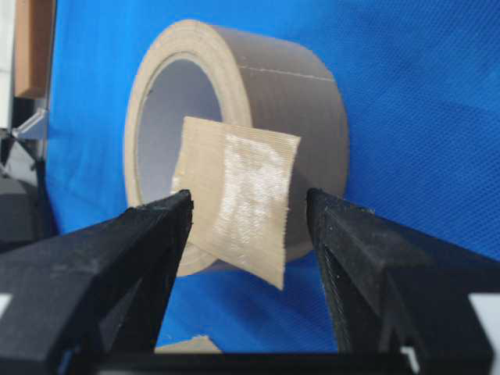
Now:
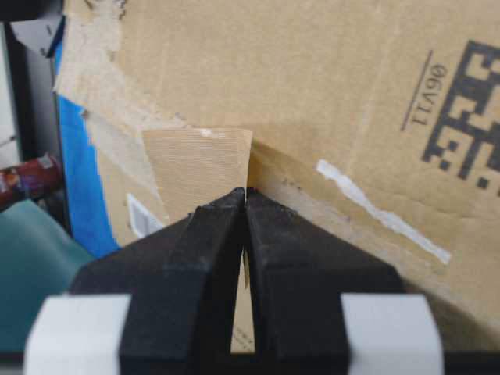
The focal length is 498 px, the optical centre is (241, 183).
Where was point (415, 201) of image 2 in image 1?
out of view
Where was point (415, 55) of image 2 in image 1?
out of view
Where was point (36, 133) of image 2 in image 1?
out of view
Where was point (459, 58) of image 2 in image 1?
out of view
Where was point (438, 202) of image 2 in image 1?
out of view
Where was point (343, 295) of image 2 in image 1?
on the gripper
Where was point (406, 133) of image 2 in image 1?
out of view
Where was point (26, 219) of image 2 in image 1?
out of view
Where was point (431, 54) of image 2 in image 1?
out of view
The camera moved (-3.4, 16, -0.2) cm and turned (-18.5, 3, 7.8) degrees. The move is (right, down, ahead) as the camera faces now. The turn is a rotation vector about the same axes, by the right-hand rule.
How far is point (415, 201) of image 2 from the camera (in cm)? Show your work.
Same point in image 1: out of view, so can't triangulate
Depth by eye ~ 12.8 cm
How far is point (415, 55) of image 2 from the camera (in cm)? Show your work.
Same point in image 1: out of view, so can't triangulate
Depth by eye ~ 11.7 cm
